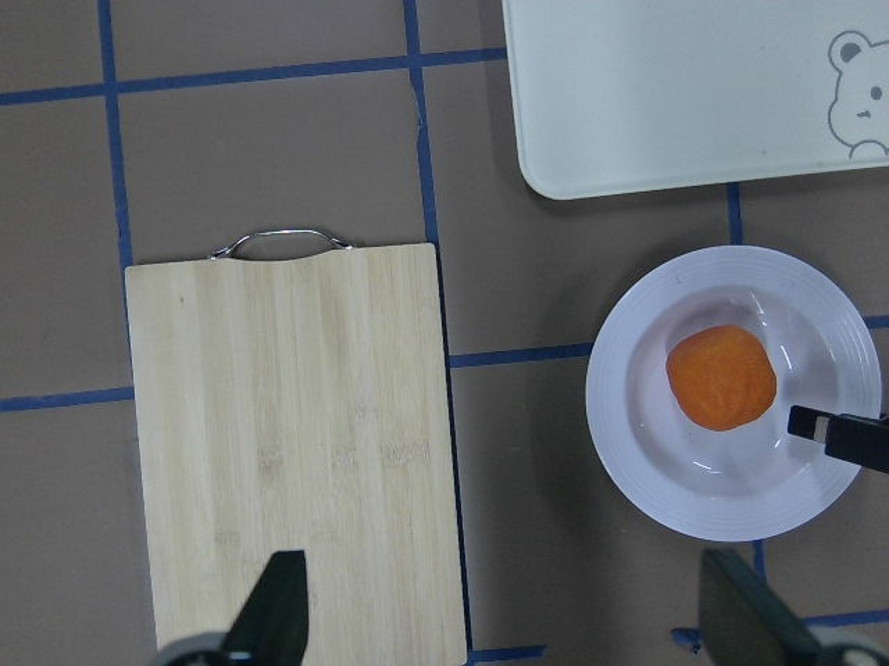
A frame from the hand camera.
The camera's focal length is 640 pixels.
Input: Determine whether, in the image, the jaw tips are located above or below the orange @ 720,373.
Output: Below.
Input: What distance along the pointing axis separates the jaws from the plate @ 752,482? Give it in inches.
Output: 13.1 inches.
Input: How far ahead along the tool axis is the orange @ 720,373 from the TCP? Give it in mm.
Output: 294 millimetres.
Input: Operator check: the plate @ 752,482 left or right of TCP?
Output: Right.
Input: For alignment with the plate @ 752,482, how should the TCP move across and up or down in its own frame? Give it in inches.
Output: Right 8.7 inches, down 3.7 inches.
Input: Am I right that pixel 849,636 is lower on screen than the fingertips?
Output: Yes.
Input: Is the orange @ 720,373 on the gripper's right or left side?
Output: Right.
